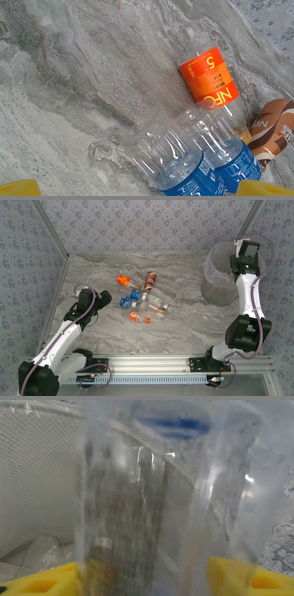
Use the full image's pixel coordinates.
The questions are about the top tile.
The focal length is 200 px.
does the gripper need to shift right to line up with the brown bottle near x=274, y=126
Yes
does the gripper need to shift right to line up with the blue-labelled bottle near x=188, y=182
Yes
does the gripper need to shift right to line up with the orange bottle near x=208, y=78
Yes
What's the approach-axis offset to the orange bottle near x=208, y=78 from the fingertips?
Roughly 7.6 inches.
